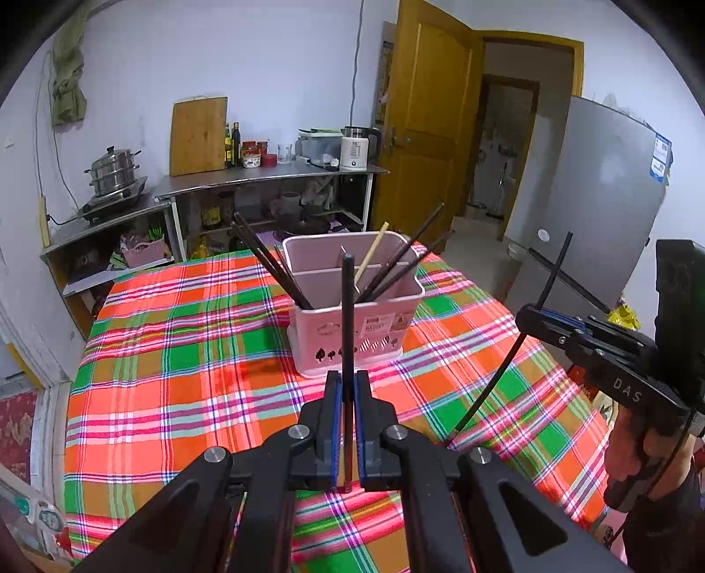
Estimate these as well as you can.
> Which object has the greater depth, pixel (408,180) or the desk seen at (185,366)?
My answer is pixel (408,180).
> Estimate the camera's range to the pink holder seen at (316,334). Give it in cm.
28.4 centimetres, roughly.
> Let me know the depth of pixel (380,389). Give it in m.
Somewhere near 0.320 metres.
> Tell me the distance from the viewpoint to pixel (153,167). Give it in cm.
Somewhere near 106.8 centimetres.
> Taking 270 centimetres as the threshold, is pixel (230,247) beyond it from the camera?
Nope.
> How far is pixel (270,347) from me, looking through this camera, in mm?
Looks like 345 millimetres.
